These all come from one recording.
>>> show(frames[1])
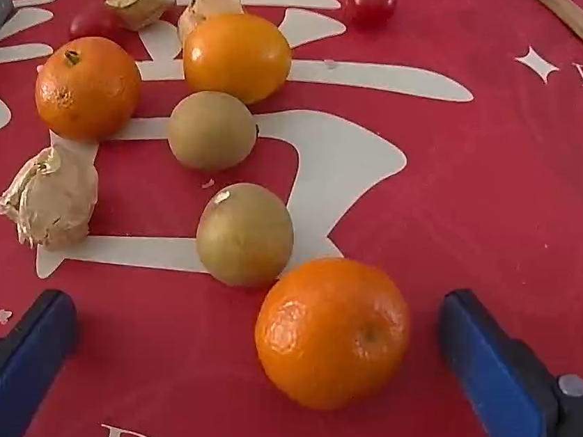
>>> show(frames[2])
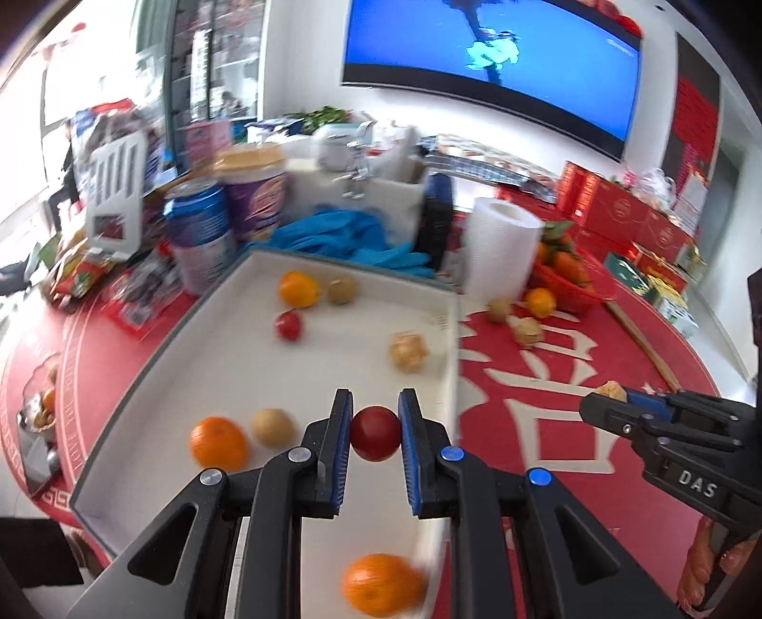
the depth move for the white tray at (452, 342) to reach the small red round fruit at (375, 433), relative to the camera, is closer
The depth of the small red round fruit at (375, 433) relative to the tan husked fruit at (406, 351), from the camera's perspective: closer.
